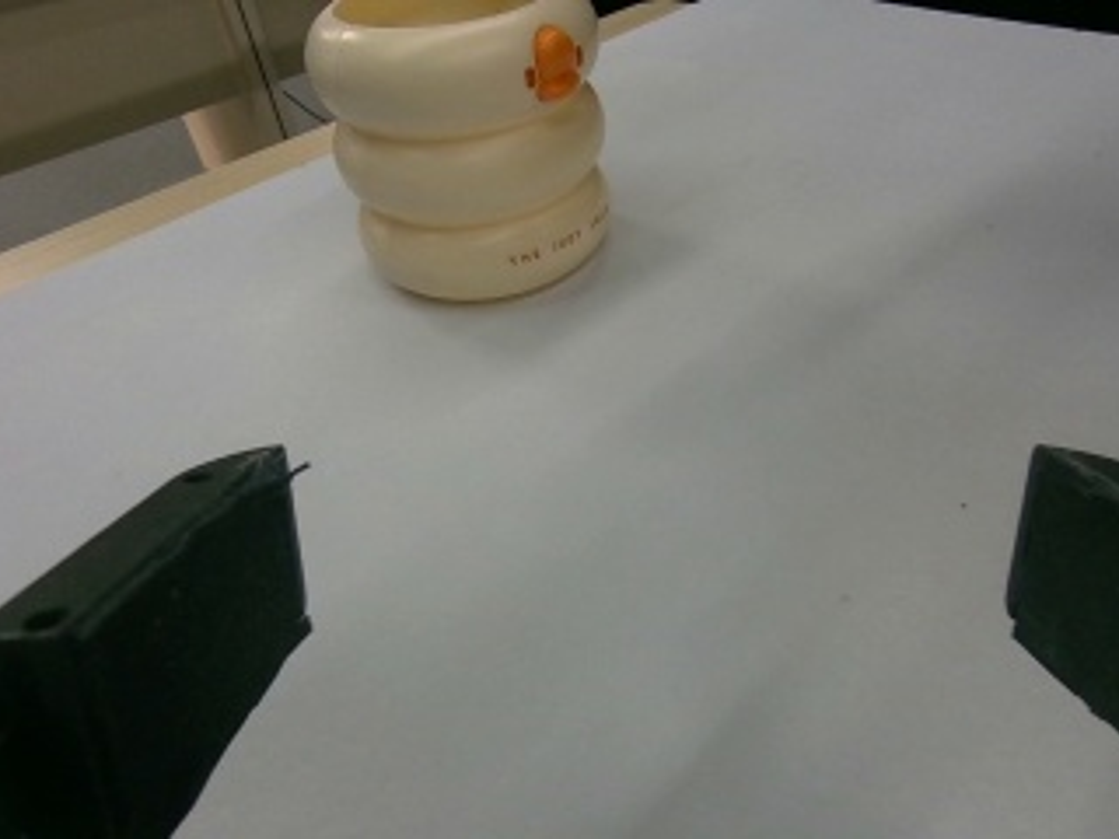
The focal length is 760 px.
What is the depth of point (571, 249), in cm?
29.0
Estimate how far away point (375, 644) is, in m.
0.195
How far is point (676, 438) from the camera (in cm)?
23.9
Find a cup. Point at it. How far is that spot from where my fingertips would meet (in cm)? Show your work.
Where the fingertips would meet: at (659, 470), depth ≈ 11.4 cm
Cup: at (466, 166), depth ≈ 25.7 cm
Ahead = object depth - fingertip depth = 25.7 - 11.4 = 14.3 cm
Right of the fingertips ≈ -5.3 cm
Down from the fingertips ≈ -9.3 cm
Distance = sqrt(ahead^2 + right^2 + down^2) = sqrt(14.3^2 + (-5.3)^2 + (-9.3)^2) = 17.9 cm
